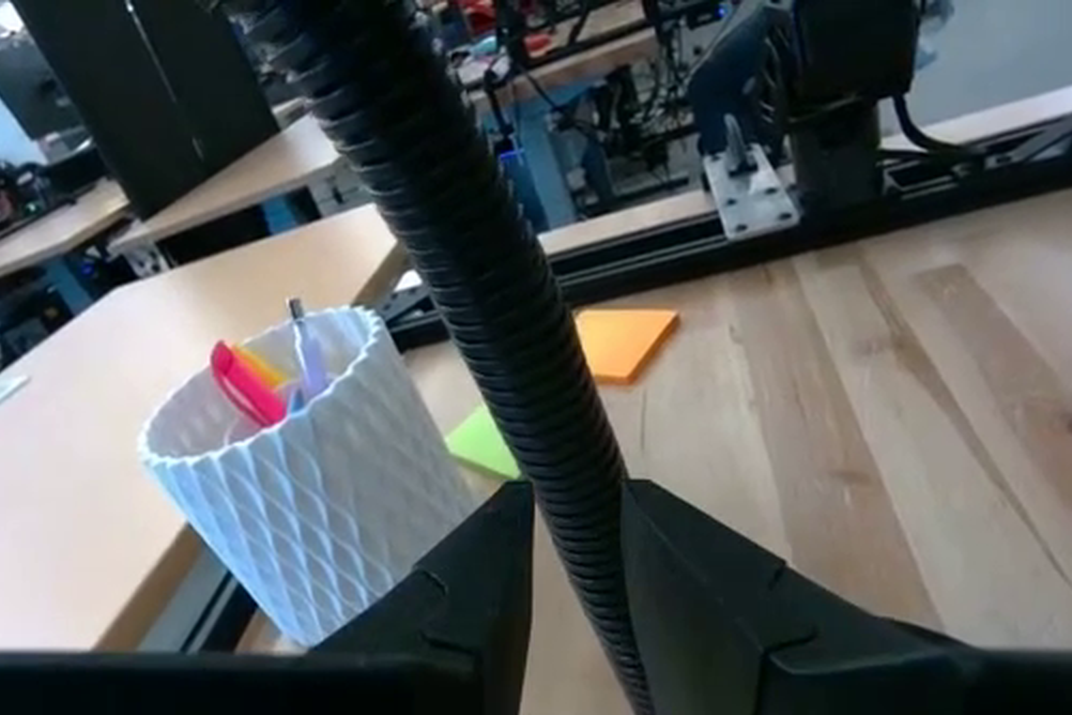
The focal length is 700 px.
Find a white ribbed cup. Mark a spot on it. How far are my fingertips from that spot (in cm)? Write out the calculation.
Where the fingertips would meet: at (586, 512), depth ≈ 11.0 cm
White ribbed cup: at (315, 504), depth ≈ 27.8 cm
Ahead = object depth − fingertip depth = 27.8 − 11.0 = 16.8 cm
Right of the fingertips ≈ -9.3 cm
Down from the fingertips ≈ 2.6 cm
Distance = √(ahead² + right² + down²) = √(16.8² + (-9.3)² + 2.6²) = 19.4 cm
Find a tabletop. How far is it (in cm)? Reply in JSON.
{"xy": [946, 407], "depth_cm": 32.0}
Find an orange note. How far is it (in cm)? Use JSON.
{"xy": [623, 339], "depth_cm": 45.9}
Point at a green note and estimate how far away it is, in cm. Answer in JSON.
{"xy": [482, 446], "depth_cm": 41.4}
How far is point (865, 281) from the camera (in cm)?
42.9
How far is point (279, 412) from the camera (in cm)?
33.3
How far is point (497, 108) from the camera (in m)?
1.80
